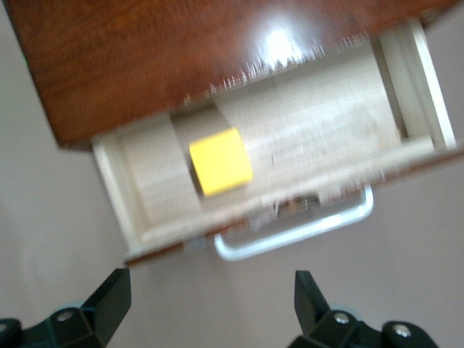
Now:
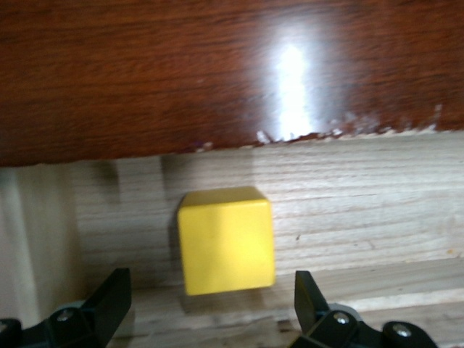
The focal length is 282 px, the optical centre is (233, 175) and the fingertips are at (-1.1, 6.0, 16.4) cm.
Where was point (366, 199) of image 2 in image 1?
[310, 124]
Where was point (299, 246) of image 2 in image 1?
[274, 165]
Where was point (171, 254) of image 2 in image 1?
[193, 183]
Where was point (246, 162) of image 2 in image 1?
[226, 118]
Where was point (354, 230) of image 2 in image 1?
[309, 146]
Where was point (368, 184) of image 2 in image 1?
[308, 113]
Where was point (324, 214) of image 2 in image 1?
[285, 140]
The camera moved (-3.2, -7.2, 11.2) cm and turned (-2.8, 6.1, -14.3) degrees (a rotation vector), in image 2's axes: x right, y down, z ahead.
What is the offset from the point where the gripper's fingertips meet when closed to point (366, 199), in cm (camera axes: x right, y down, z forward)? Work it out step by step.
Match in image 1: (310, 124)
Lens distortion: small
Corrected for the turn = (310, 124) rotated by (2.8, -6.1, 14.3) degrees = (291, 128)
Disparity in x = 291 − 366 = -75 px
Pixels from centre = 291 − 233 = 58 px
Depth = (focal length × move right − pixels from centre × move ahead) ÷ disparity = (282 × (-3.2) − 58 × 11.2) ÷ (-75) = (-902.4 − 649.6) ÷ (-75) = -1552 ÷ (-75) = 20.7 cm
Right of the camera = (x − centre x) × depth ÷ focal length = (366 − 233) × 20.7 ÷ 282 = 9.8 cm
Down from the camera = (y − centre y) × depth ÷ focal length = (199 − 175) × 20.7 ÷ 282 = 1.8 cm
Offset = (right, down, depth) − fingertips = (9.8, 1.8, 20.7) − (-1.1, 6.0, 16.4) = (10.9, -4.2, 4.3) cm
Between the fingers? no
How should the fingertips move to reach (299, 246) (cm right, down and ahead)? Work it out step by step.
Match in image 1: (274, 165)
Lens distortion: small
Corrected for the turn = (274, 165) rotated by (2.8, -6.1, 14.3) degrees = (247, 158)
Disparity in y = 158 − 246 = -88 px
Pixels from centre = 158 − 175 = -17 px
Depth = (focal length × move down − pixels from centre × move ahead) ÷ disparity = (282 × (-7.2) − (-17) × 11.2) ÷ (-88) = (-2030.4 − (-190.4)) ÷ (-88) = -1840 ÷ (-88) = 20.9 cm
Right of the camera = (x − centre x) × depth ÷ focal length = (299 − 233) × 20.9 ÷ 282 = 4.9 cm
Down from the camera = (y − centre y) × depth ÷ focal length = (246 − 175) × 20.9 ÷ 282 = 5.3 cm
Offset = (right, down, depth) − fingertips = (4.9, 5.3, 20.9) − (-1.1, 6.0, 16.4) = (6.0, -0.7, 4.5) cm
Between the fingers? no
